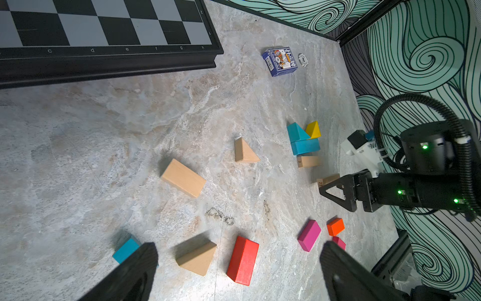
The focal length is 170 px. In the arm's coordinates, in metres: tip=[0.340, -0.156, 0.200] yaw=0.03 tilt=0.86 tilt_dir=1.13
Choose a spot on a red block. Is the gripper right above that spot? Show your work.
Red block: pixel (244, 254)
Where the gripper would land: (179, 220)
Gap right in the image ~ 0.101 m
Gap up in the image ~ -0.050 m
Image right, in the arm's axes = (cos(yaw), sin(yaw)) = (cos(0.03), sin(0.03)) = (1.000, 0.030)
Image up, in the arm's axes = (-sin(yaw), cos(yaw)) = (-0.030, 1.000)
Move = gap right * image right + gap up * image up = 0.101 * (1.000, 0.030) + (-0.050) * (-0.030, 1.000) = (0.103, -0.047) m
Goal = tip + move = (0.340, -0.156) + (0.103, -0.047) = (0.443, -0.203) m
Length of the move = sqrt(0.103**2 + (-0.047)**2) = 0.113 m
Lined up (within 0.02 m)? 0.113 >= 0.02, so no
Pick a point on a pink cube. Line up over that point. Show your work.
Pink cube: pixel (311, 232)
Where the gripper would land: (179, 220)
Gap right in the image ~ 0.277 m
Gap up in the image ~ -0.033 m
Image right, in the arm's axes = (cos(yaw), sin(yaw)) = (cos(0.03), sin(0.03)) = (1.000, 0.030)
Image up, in the arm's axes = (-sin(yaw), cos(yaw)) = (-0.030, 1.000)
Move = gap right * image right + gap up * image up = 0.277 * (1.000, 0.030) + (-0.033) * (-0.030, 1.000) = (0.278, -0.025) m
Goal = tip + move = (0.340, -0.156) + (0.278, -0.025) = (0.618, -0.181) m
Length of the move = sqrt(0.278**2 + (-0.025)**2) = 0.279 m
Lined up before the move (within 0.02 m)? 0.279 >= 0.02, so no
